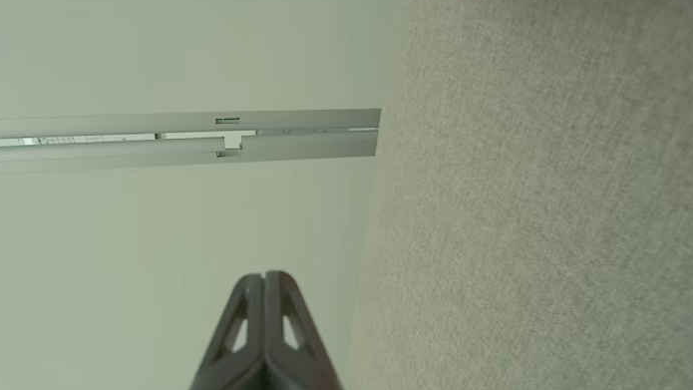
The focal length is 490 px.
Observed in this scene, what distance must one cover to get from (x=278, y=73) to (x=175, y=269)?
1.056 ft

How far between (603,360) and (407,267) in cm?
16.1

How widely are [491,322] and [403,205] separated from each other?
0.381ft

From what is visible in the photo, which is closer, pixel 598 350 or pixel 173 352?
pixel 598 350

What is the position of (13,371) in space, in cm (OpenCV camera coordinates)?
(-54.7, 29.1, 69.7)

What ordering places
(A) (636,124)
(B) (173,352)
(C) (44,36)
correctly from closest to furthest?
(A) (636,124), (C) (44,36), (B) (173,352)

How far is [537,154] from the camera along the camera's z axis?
0.694 feet

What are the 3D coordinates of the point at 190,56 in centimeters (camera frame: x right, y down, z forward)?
(-19.3, -17.3, 60.5)

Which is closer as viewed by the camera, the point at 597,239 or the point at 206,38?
the point at 597,239

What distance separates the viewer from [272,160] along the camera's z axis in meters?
0.680

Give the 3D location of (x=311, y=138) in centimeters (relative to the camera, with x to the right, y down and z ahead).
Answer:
(-4.8, -7.6, 68.4)

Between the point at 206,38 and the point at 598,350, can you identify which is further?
the point at 206,38

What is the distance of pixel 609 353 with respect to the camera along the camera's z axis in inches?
6.96

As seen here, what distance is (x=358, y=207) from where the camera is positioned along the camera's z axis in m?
0.748

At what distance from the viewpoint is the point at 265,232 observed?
71.9 centimetres

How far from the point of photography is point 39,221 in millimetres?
622

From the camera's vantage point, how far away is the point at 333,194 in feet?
2.374

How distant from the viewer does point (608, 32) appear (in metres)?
0.180

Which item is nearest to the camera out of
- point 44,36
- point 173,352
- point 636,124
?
point 636,124

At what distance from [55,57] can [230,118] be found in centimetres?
23.0

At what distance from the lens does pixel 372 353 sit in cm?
41.3

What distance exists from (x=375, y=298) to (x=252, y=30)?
38.2 centimetres

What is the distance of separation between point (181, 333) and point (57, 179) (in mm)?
314
